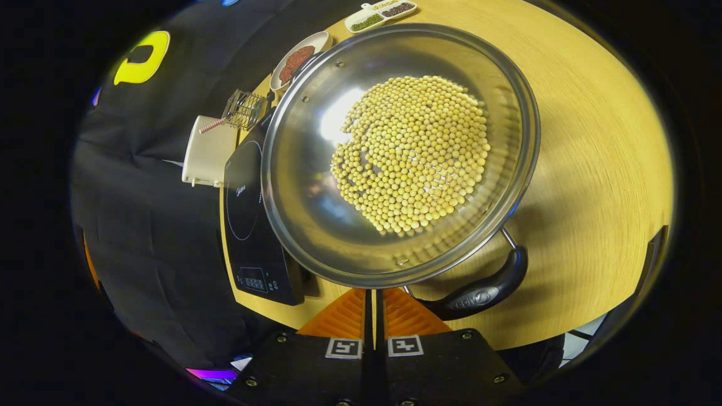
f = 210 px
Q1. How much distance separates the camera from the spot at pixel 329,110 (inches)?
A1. 8.5 inches

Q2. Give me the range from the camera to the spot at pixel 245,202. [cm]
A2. 31.2 centimeters

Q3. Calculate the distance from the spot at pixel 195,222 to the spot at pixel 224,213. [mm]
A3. 731 millimeters

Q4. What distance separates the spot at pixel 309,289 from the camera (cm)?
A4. 25.5 centimeters

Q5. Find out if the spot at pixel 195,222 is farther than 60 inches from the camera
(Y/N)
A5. N

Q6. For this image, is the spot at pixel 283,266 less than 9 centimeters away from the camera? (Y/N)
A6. N

